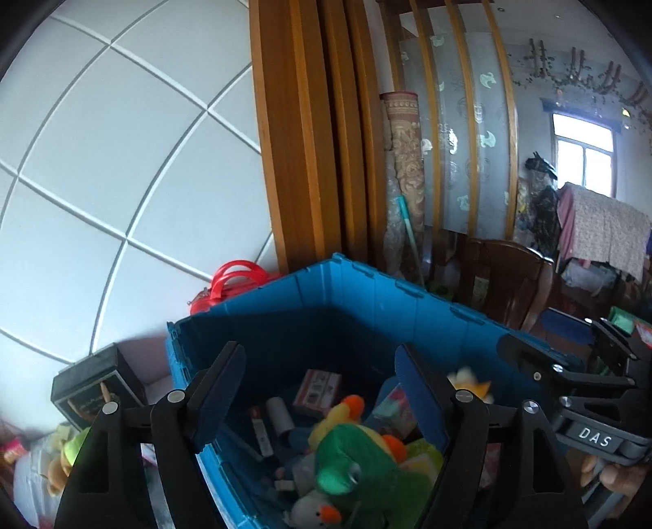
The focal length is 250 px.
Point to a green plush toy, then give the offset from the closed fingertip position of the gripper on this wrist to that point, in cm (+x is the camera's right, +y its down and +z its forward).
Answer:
(355, 460), offset (3.4, 14.5, 6.8)

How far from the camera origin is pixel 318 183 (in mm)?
719

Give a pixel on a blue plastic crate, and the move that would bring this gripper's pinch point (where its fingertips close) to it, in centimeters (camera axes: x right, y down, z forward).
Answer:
(326, 293), offset (1.3, 0.3, 47.2)

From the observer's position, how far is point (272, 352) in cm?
54.7

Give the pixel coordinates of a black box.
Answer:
(94,387)

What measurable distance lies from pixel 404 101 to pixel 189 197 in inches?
37.97

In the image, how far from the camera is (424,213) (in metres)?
1.165

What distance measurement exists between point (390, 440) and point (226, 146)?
78.4cm

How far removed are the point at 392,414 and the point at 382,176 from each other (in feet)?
2.827

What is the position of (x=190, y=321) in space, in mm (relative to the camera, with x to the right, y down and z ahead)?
(-246, 82, 422)

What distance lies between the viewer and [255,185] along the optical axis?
73.8cm

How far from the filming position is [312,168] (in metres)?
0.706

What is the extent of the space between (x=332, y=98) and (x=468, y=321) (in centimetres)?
77.2

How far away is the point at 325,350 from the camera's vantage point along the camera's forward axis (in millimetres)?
642

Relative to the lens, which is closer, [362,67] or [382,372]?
[382,372]

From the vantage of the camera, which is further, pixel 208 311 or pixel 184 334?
pixel 208 311

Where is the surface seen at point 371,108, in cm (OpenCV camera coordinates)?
(18.9, -63.5, 76.9)

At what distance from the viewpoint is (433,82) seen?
91.9cm

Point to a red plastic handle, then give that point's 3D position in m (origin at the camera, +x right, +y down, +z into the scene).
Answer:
(217,287), at (-0.251, 0.024, 0.575)

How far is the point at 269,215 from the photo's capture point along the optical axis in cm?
80.6
